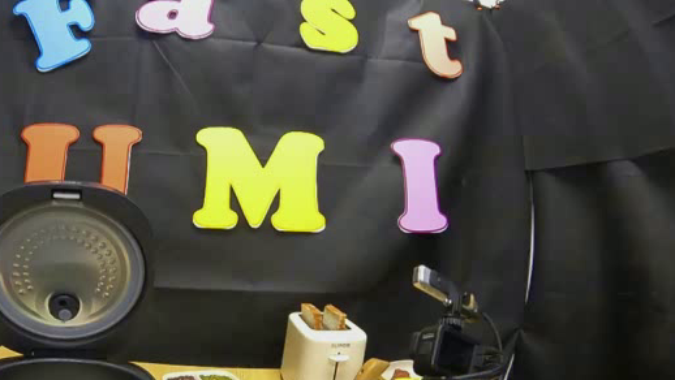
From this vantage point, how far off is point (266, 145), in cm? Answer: It's 101.1 centimeters away.
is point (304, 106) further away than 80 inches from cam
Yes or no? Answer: no
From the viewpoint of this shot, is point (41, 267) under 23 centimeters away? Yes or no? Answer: no
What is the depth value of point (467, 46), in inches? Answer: 48.6 inches.
